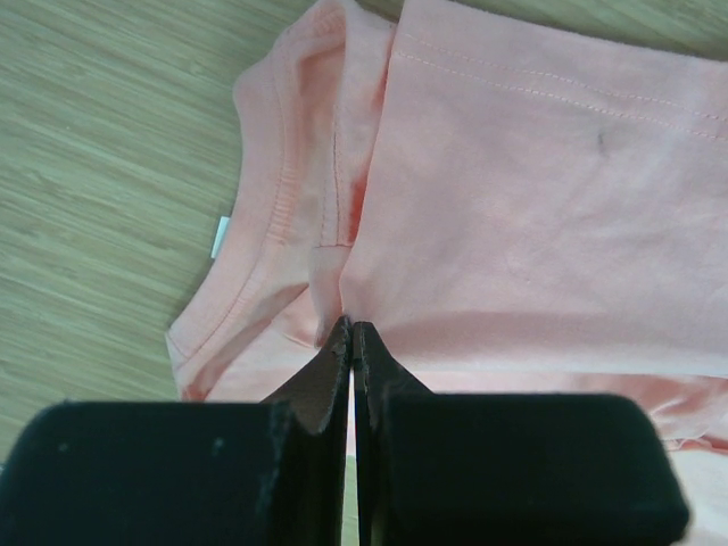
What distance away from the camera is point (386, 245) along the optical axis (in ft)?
0.610

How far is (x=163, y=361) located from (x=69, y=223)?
0.093m

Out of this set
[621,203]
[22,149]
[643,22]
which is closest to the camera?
[643,22]

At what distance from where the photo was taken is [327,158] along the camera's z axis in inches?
7.23

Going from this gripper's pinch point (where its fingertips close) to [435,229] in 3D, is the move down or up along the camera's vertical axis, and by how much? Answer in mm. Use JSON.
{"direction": "up", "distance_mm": 38}

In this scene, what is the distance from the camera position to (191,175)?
0.206 m

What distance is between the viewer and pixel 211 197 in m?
0.211

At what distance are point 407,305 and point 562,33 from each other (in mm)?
119

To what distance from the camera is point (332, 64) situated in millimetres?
172

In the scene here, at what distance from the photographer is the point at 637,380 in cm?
22.3

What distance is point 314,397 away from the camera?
8.4 centimetres

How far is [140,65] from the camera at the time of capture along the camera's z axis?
0.184 metres

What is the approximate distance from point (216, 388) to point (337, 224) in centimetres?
13.0

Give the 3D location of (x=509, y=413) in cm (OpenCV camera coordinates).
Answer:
(1.1, 1.1, 3.4)

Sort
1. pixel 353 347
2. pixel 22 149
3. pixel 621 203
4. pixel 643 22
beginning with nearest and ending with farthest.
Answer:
pixel 353 347 → pixel 643 22 → pixel 621 203 → pixel 22 149

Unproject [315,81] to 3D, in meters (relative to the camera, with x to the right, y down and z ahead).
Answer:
(-0.020, -0.077, 0.176)

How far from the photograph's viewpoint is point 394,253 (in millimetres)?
187

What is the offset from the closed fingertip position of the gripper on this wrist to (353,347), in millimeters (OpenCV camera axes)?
(0, 3, -18)

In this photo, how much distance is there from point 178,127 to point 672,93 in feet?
0.661

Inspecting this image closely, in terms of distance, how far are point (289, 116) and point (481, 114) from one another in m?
0.078

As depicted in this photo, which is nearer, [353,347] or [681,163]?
[353,347]

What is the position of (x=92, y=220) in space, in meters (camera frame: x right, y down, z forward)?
(-0.137, -0.028, 0.223)

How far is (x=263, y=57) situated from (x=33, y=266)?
6.84 inches

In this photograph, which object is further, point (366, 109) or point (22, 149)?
point (22, 149)

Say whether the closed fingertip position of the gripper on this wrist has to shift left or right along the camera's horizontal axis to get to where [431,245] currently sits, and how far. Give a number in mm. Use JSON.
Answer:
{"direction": "right", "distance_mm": 31}

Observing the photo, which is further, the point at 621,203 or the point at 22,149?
the point at 22,149

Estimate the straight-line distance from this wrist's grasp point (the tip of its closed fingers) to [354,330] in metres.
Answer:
0.003
